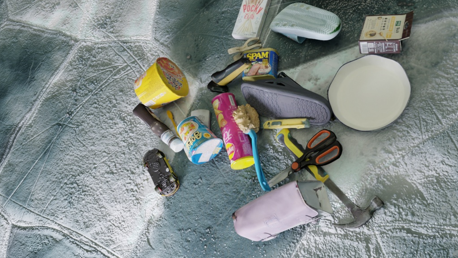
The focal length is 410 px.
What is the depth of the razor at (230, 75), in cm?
116.9
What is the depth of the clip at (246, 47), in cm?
121.6
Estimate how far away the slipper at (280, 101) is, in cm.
109.8
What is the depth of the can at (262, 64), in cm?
117.2
